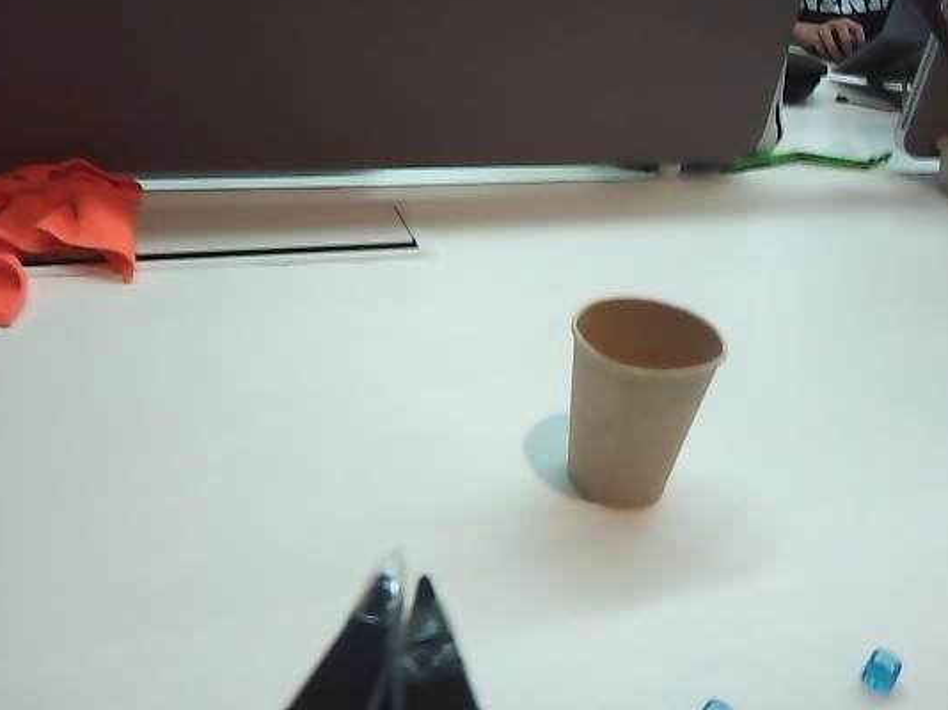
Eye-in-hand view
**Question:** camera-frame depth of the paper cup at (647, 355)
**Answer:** Somewhere near 0.426m.

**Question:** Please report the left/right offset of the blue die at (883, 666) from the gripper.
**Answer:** 0.172m to the right to line up with the blue die at (883, 666).

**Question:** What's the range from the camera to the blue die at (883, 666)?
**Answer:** The camera is 0.329m from the blue die at (883, 666).

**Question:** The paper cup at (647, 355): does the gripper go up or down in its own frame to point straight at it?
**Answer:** For pointing at the paper cup at (647, 355), the required vertical shift in the end effector's frame is down.

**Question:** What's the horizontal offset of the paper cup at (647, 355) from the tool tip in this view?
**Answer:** Approximately 0.096m to the right.

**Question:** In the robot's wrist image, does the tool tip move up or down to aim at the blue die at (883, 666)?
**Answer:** Looks like down.

